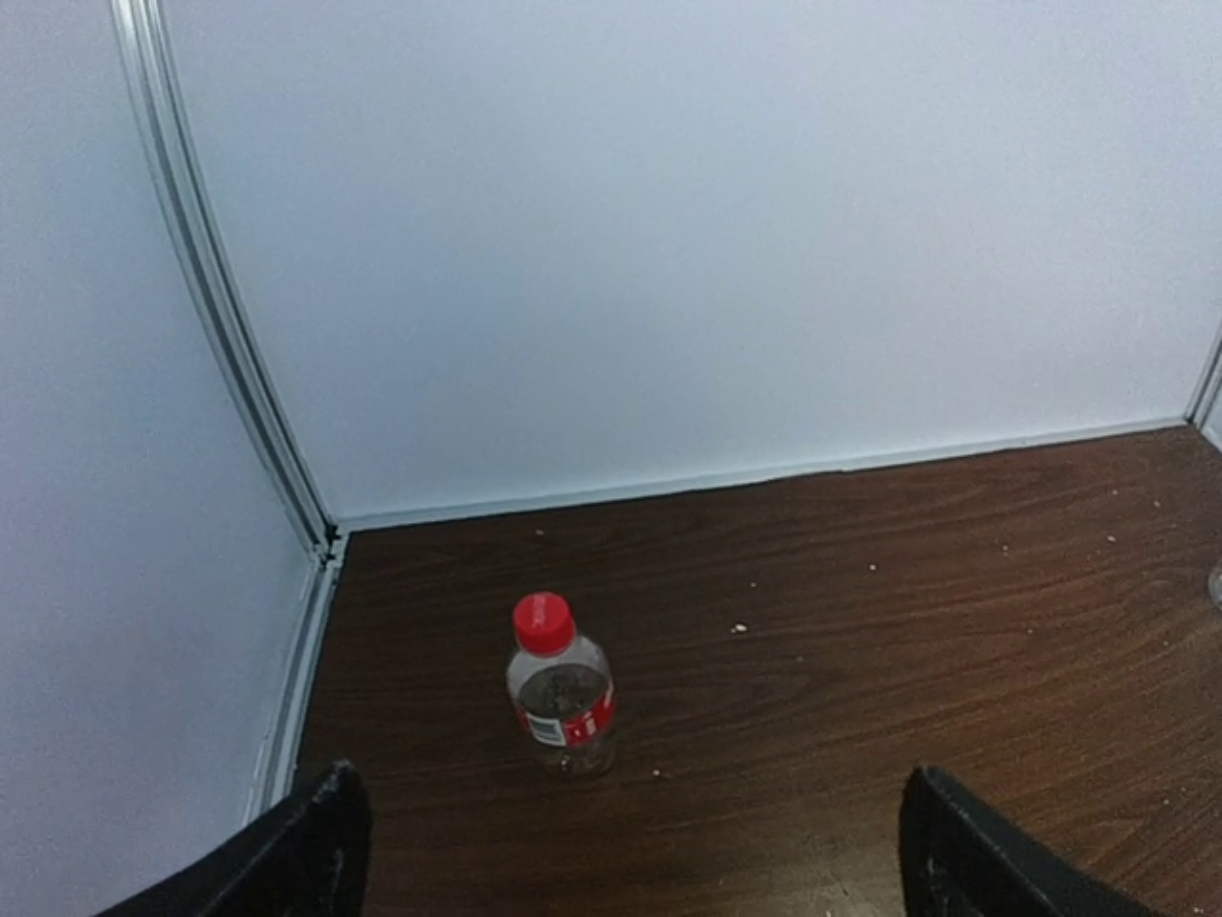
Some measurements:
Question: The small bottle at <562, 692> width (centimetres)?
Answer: Roughly 6.0 centimetres.

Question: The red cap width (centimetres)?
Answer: Roughly 3.1 centimetres.

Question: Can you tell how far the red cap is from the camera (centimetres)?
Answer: Roughly 32.3 centimetres.

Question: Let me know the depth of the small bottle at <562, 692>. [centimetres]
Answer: Roughly 34.6 centimetres.

